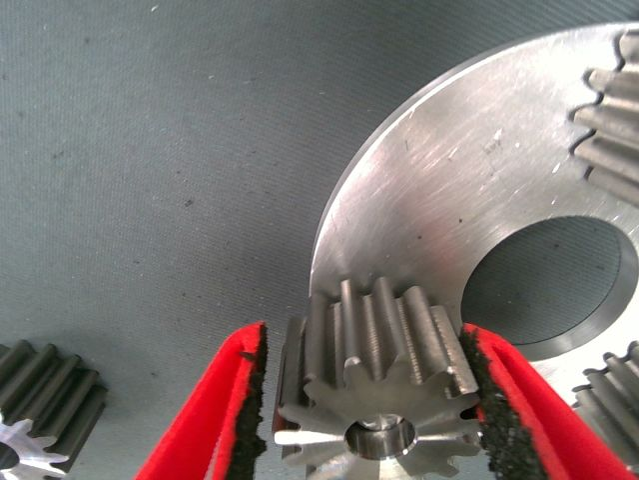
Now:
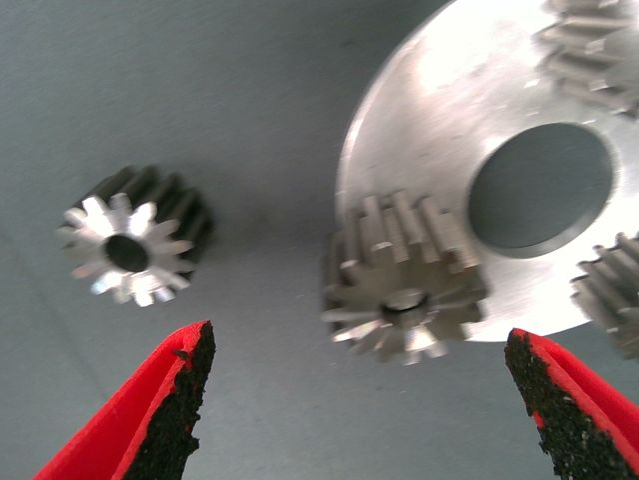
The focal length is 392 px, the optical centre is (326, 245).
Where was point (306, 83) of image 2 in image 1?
[158, 247]
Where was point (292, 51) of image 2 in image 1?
[133, 220]
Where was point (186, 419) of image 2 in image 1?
on the gripper
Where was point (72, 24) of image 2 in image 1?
out of view
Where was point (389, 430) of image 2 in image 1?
out of view
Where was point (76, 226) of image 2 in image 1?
out of view
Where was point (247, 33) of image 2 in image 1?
[81, 209]
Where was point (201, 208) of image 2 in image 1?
[87, 373]
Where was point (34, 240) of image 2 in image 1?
out of view
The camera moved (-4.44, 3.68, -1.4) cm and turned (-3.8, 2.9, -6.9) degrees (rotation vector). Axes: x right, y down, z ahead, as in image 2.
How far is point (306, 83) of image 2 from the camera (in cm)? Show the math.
In image 1: (158, 247)
Lens distortion: small
Without the rotation = (158, 247) rotated by (3.8, -2.9, 6.9) degrees = (136, 199)
Parallax in x = 136 - 306 = -170 px
Pixels from centre = 136 - 326 = -190 px
Depth = (focal length * move right - pixels from centre * move ahead) / parallax = (392 * (-4.44) - (-190) * (-1.4)) / (-170) = (-1740.48 - 266) / (-170) = -2006.48 / (-170) = 11.8 cm
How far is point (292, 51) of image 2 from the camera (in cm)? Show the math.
In image 1: (133, 220)
Lens distortion: small
Without the rotation = (133, 220) rotated by (3.8, -2.9, 6.9) degrees = (112, 168)
Parallax in x = 112 - 292 = -180 px
Pixels from centre = 112 - 326 = -214 px
Depth = (focal length * move right - pixels from centre * move ahead) / parallax = (392 * (-4.44) - (-214) * (-1.4)) / (-180) = (-1740.48 - 299.6) / (-180) = -2040.08 / (-180) = 11.3 cm
